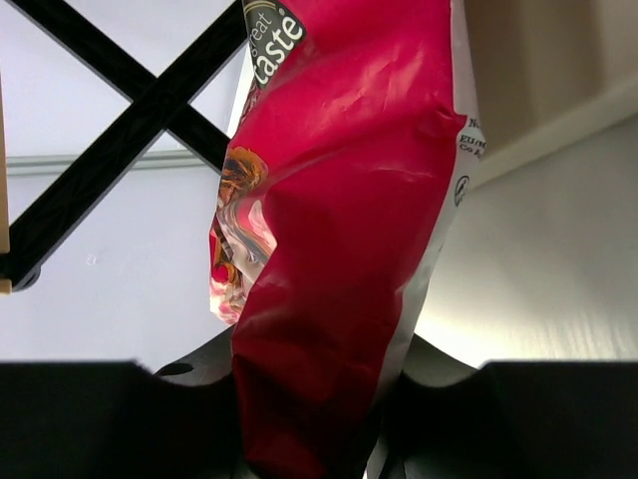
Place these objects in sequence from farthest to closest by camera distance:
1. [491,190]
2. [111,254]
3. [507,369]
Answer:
[111,254] → [491,190] → [507,369]

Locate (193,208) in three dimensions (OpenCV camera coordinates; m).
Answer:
(-0.277, -0.077, 0.838)

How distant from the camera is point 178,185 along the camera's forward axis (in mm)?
837

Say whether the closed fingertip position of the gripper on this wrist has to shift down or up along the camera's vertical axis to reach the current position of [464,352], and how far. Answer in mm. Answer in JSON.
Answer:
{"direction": "down", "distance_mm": 32}

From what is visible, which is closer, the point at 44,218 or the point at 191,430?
the point at 191,430

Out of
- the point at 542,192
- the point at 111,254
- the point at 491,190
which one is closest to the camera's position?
the point at 542,192

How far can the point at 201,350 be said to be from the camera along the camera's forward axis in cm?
8.6

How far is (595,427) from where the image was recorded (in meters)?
0.030

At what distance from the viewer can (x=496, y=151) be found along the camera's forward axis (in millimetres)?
122

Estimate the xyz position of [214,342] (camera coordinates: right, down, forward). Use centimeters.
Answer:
(-2.5, 2.3, 9.1)

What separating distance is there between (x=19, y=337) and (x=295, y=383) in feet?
2.696

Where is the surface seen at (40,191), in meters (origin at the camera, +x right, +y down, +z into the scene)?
(-0.542, -0.101, 0.740)

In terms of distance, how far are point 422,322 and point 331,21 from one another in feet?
0.555

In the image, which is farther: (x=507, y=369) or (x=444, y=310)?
(x=444, y=310)

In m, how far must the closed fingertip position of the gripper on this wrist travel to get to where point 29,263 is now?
0.193

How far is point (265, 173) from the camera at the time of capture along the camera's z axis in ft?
0.293

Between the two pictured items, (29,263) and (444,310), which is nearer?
(444,310)

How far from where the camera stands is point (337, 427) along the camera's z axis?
0.251 feet

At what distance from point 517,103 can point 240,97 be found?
0.553m

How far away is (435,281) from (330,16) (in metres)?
0.147

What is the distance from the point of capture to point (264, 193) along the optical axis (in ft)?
0.268

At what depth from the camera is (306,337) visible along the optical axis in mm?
75

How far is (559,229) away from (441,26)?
0.302 feet

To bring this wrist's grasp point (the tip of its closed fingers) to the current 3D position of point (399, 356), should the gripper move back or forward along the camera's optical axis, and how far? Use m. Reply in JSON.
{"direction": "back", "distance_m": 0.072}

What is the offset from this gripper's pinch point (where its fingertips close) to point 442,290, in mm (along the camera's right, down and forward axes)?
(61, 4, 44)

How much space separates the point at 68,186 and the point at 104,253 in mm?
578

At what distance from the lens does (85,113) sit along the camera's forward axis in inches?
24.36
